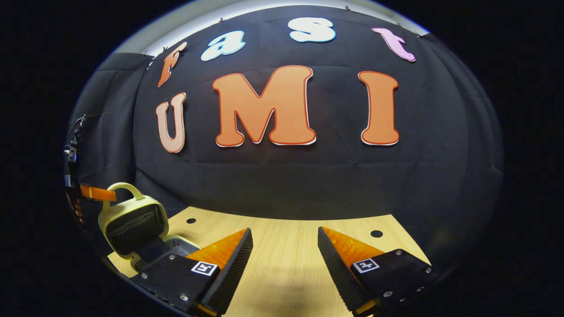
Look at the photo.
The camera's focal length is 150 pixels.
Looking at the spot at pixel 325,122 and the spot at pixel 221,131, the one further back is the spot at pixel 221,131.
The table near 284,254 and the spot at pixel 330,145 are forty-four centimetres apart.
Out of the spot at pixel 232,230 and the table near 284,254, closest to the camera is the table near 284,254.
